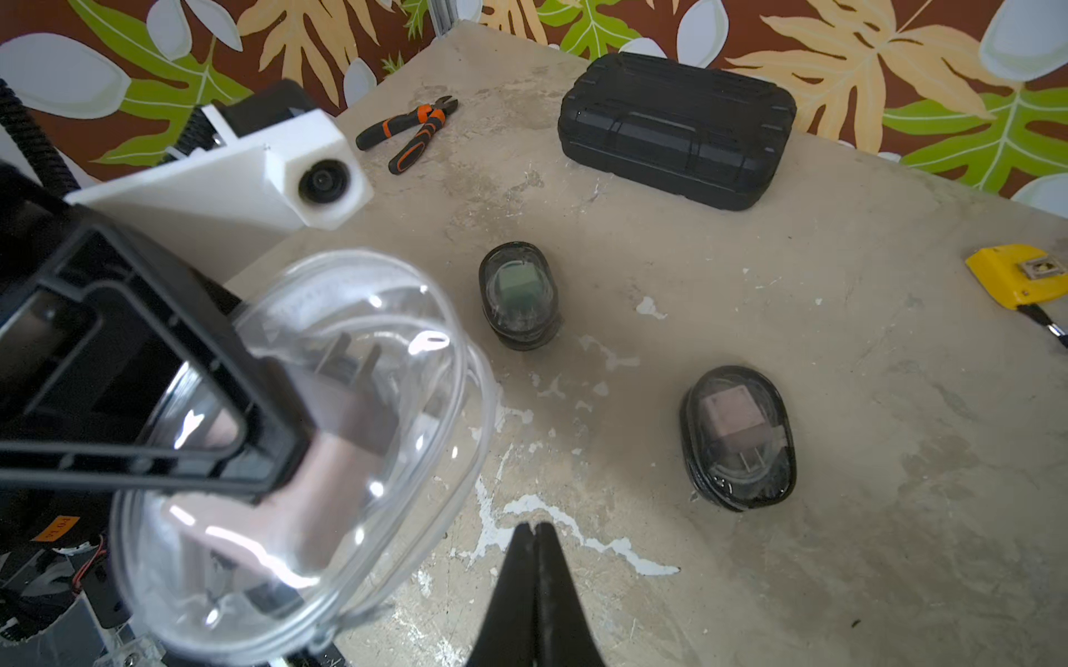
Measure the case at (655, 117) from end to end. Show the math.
Physical size: about 24.0 cm
Endpoints: (570, 90), (780, 157)
Apparent size = sqrt((780 - 570)^2 + (157 - 90)^2) = 220 px
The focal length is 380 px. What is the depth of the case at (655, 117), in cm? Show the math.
Depth = focal length * physical size / apparent size = 380 * 24.0 / 220 = 41.5 cm
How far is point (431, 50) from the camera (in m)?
0.652
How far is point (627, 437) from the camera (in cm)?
33.2
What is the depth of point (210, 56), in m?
0.485
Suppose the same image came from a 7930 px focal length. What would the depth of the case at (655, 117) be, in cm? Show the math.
Depth = focal length * physical size / apparent size = 7930 * 24.0 / 220 = 865.1 cm
